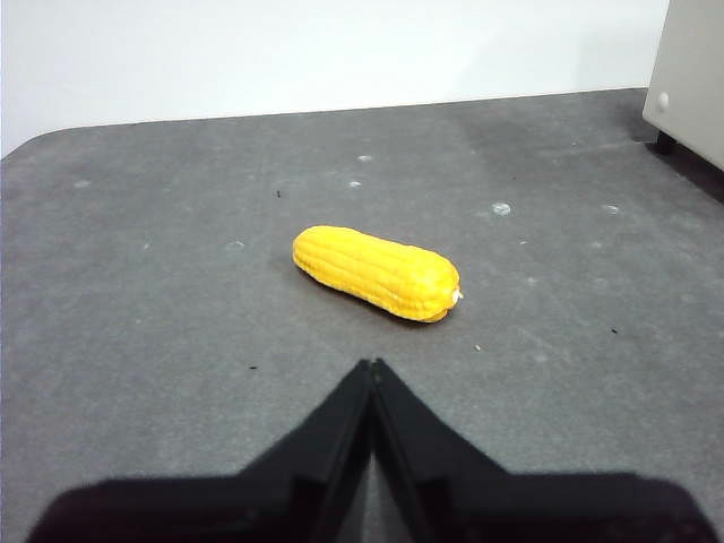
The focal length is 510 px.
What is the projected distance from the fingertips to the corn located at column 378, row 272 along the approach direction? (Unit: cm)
19.4 cm
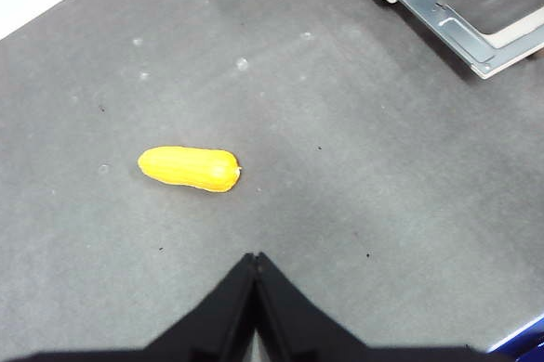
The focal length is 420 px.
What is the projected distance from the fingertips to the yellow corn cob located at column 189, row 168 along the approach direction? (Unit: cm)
34.8 cm
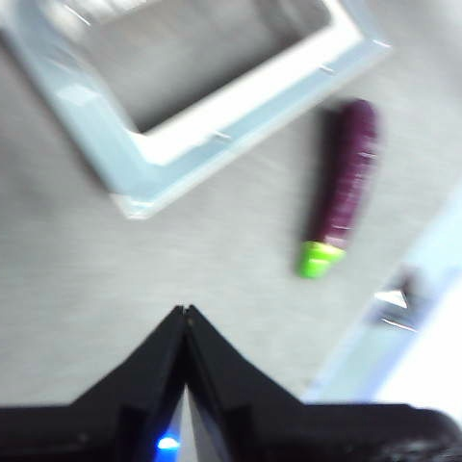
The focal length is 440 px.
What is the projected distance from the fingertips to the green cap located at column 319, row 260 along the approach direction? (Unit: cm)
20.9 cm
